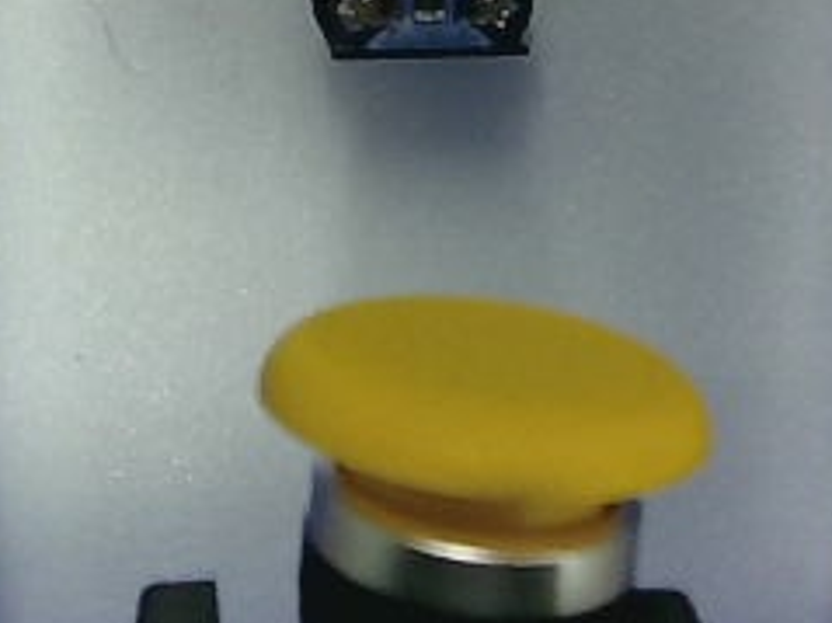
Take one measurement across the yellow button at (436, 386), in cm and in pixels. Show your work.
Actual size ≈ 4.1 cm
Opposite edges: (284, 338), (691, 469)
Size in the image = √((691 − 284)² + (469 − 338)²) = 428 px
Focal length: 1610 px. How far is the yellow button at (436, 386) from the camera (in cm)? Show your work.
Depth = focal length × actual size / size in the image = 1610 × 4.1 / 428 = 15.4 cm
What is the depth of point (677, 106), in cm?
29.0
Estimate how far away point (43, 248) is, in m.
0.294
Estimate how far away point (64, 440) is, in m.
0.300
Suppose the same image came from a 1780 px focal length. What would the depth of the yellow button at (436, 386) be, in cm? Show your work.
Depth = focal length × actual size / size in the image = 1780 × 4.1 / 428 = 17.1 cm
